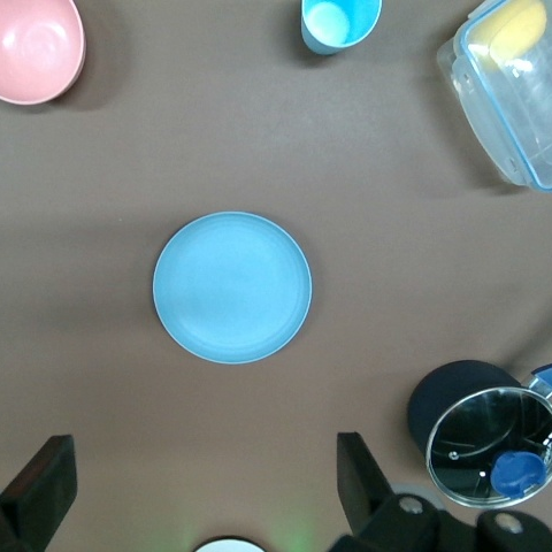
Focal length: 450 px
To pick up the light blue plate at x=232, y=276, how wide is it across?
8.0 inches
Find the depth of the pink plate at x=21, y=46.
19.6 inches
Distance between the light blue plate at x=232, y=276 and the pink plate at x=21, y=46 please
14.2 inches
